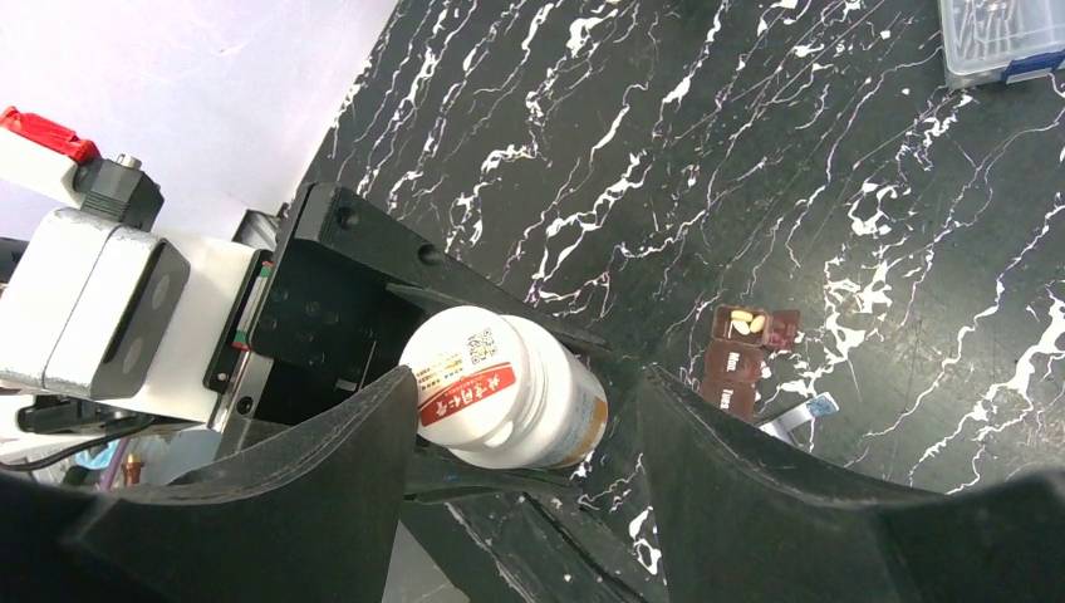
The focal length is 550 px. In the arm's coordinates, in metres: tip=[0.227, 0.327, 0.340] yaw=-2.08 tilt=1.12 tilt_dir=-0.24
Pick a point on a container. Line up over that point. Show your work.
Container: at (1004, 34)
Spot straight below the gripper: (526, 376)
Error right in the picture ≈ 0.195 m
Error up in the picture ≈ 0.221 m
Picture right, in the arm's axes = (cos(yaw), sin(yaw)) = (cos(-2.08), sin(-2.08)) = (-0.487, -0.873)
Picture up, in the arm's axes = (-sin(yaw), cos(yaw)) = (0.873, -0.487)
Move = error right × picture right + error up × picture up = 0.195 × (-0.487, -0.873) + 0.221 × (0.873, -0.487) = (0.098, -0.278) m
Goal = tip + move = (0.227, 0.327) + (0.098, -0.278) = (0.325, 0.049) m
Distance to move = √(0.098² + (-0.278)²) = 0.295 m
Lined up to begin with (within 0.02 m)? 0.295 ≥ 0.02, so no
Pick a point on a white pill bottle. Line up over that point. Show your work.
White pill bottle: at (511, 398)
Spot straight below the gripper: (526, 376)
Error right in the picture ≈ -0.001 m
Error up in the picture ≈ -0.006 m
Picture right, in the arm's axes = (cos(yaw), sin(yaw)) = (cos(-2.08), sin(-2.08)) = (-0.487, -0.873)
Picture up, in the arm's axes = (-sin(yaw), cos(yaw)) = (0.873, -0.487)
Move = error right × picture right + error up × picture up = -0.001 × (-0.487, -0.873) + (-0.006) × (0.873, -0.487) = (-0.005, 0.004) m
Goal = tip + move = (0.227, 0.327) + (-0.005, 0.004) = (0.222, 0.331) m
Distance to move = √((-0.005)² + 0.004²) = 0.006 m
Lined up to begin with (within 0.02 m)? 0.006 < 0.02, so yes
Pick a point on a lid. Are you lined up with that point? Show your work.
Lid: at (464, 357)
Spot straight below the gripper: (526, 376)
Error right in the picture ≈ -0.015 m
Error up in the picture ≈ 0.006 m
Picture right, in the arm's axes = (cos(yaw), sin(yaw)) = (cos(-2.08), sin(-2.08)) = (-0.487, -0.873)
Picture up, in the arm's axes = (-sin(yaw), cos(yaw)) = (0.873, -0.487)
Move = error right × picture right + error up × picture up = -0.015 × (-0.487, -0.873) + 0.006 × (0.873, -0.487) = (0.013, 0.010) m
Goal = tip + move = (0.227, 0.327) + (0.013, 0.010) = (0.240, 0.337) m
Distance to move = √(0.013² + 0.010²) = 0.016 m
Lined up (within 0.02 m)? 0.016 < 0.02, so yes
